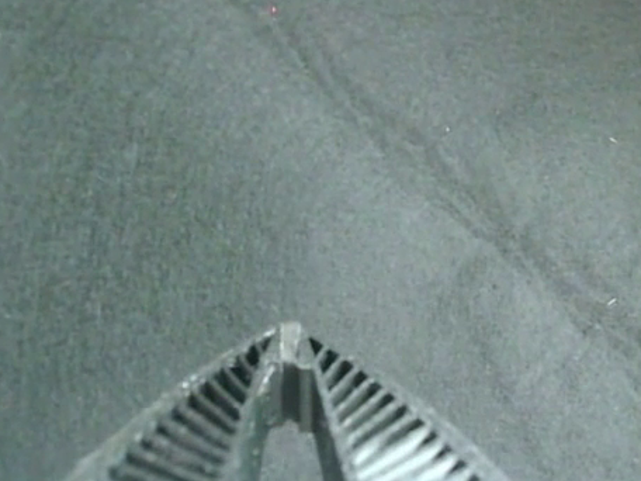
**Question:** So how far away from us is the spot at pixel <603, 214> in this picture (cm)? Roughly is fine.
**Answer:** 20 centimeters.

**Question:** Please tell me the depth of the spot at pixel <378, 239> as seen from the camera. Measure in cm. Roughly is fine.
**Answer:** 18 centimeters.

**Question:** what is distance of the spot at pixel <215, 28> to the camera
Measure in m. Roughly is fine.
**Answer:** 0.20 meters.

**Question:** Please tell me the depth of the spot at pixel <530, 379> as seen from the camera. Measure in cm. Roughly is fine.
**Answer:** 17 centimeters.

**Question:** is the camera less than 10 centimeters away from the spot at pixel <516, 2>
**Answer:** No.

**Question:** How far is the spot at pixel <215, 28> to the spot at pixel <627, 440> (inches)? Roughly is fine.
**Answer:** 7 inches.

